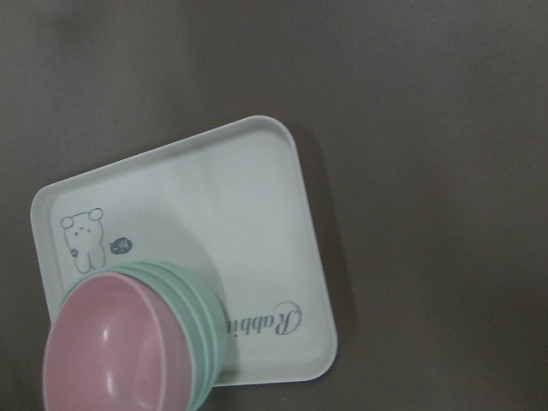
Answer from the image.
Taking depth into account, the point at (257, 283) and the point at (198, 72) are 0.196m apart.
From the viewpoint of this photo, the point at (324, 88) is 0.316m away.
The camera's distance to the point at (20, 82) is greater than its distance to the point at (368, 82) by 0.132m.
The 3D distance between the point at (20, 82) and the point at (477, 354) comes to 0.515m.
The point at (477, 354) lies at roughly 0.286m from the camera.
